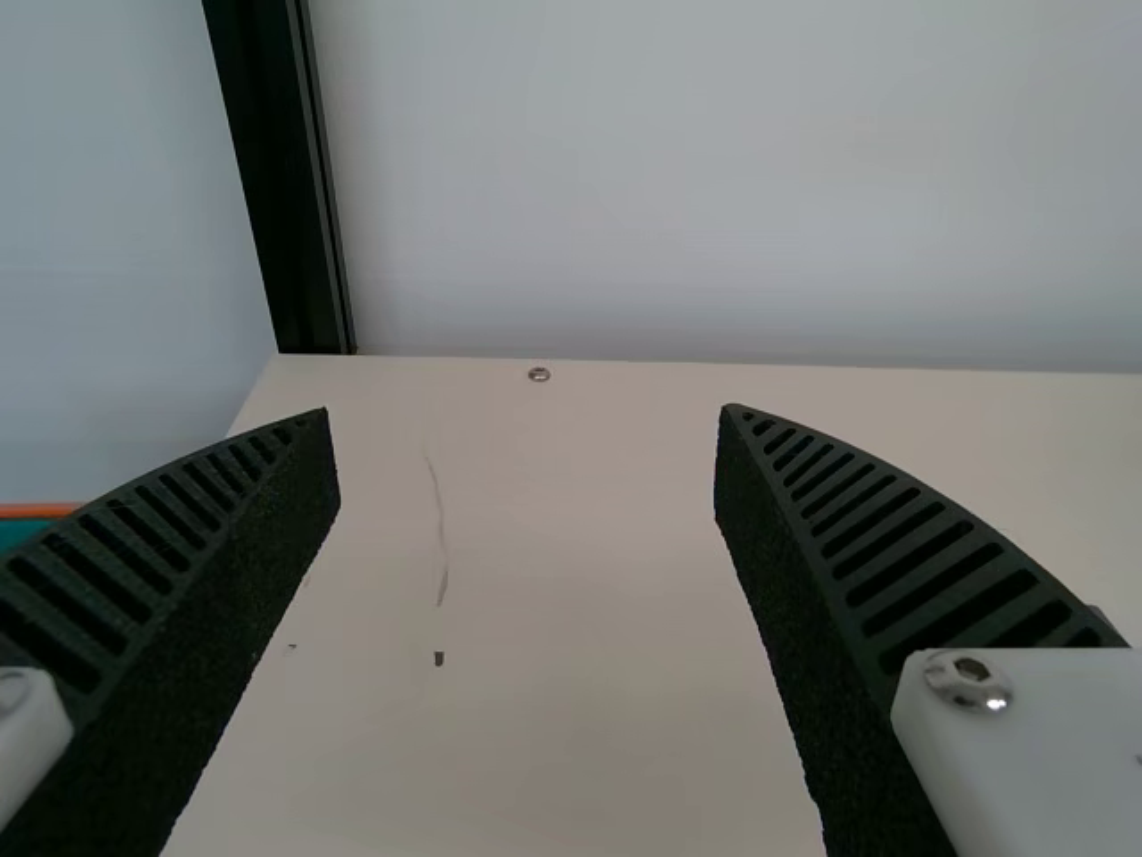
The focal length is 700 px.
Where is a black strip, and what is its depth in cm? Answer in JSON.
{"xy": [263, 40], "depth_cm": 34.8}
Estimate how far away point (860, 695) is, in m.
0.075
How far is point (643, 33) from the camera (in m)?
0.390
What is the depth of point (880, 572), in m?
0.086
